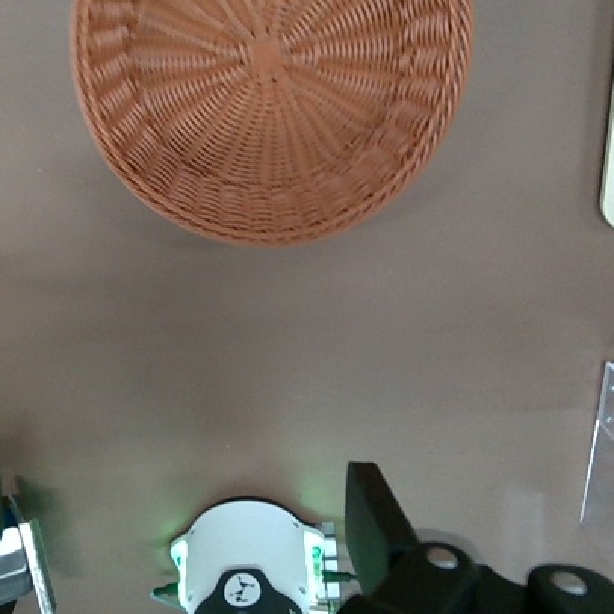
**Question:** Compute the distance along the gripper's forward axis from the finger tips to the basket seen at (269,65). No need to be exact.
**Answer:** In the gripper's forward direction, the gap from the tips to the basket seen at (269,65) measures 34cm.

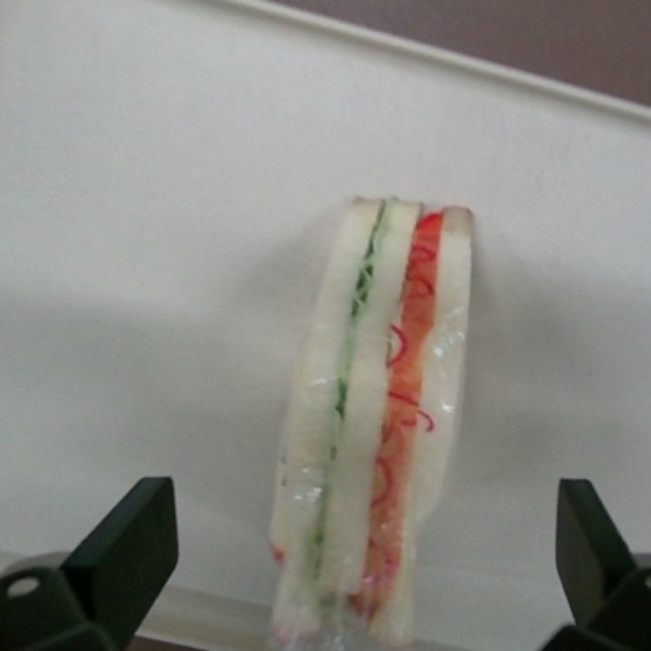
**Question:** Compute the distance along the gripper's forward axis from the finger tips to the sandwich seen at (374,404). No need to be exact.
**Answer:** In the gripper's forward direction, the gap from the tips to the sandwich seen at (374,404) measures 4cm.

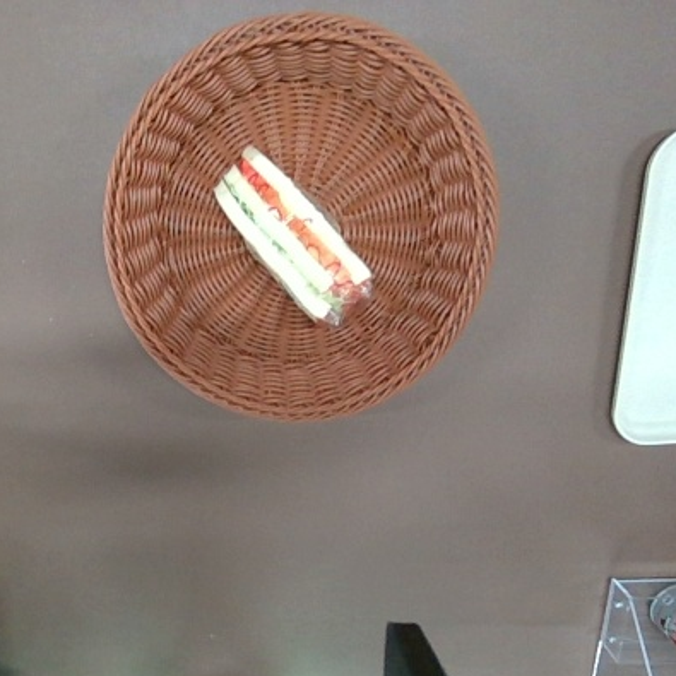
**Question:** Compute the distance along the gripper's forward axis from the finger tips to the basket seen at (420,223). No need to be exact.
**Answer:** In the gripper's forward direction, the gap from the tips to the basket seen at (420,223) measures 40cm.

